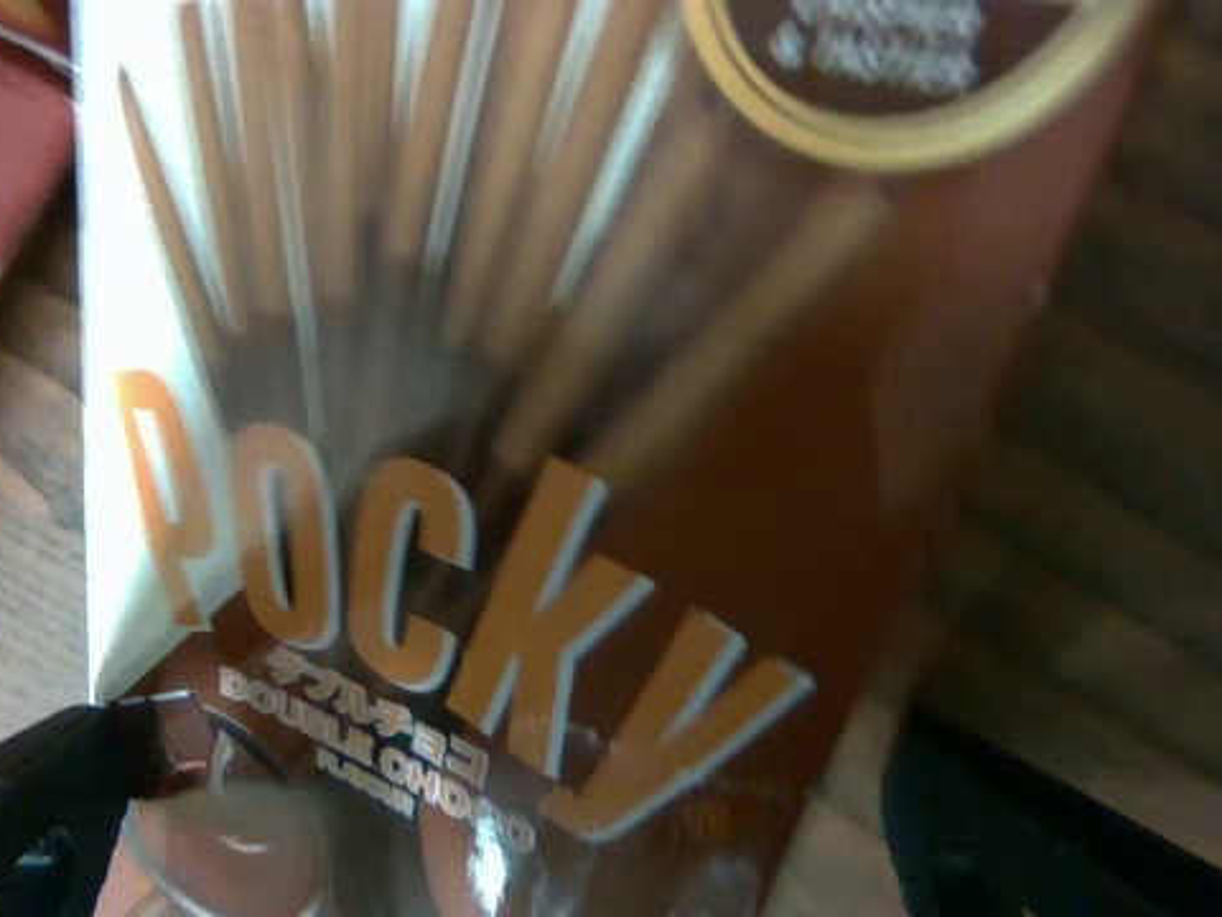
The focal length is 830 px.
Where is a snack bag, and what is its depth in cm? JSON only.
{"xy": [568, 271], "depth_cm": 5.9}
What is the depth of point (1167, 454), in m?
0.079
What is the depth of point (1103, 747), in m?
0.089
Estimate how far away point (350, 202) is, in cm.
6.2
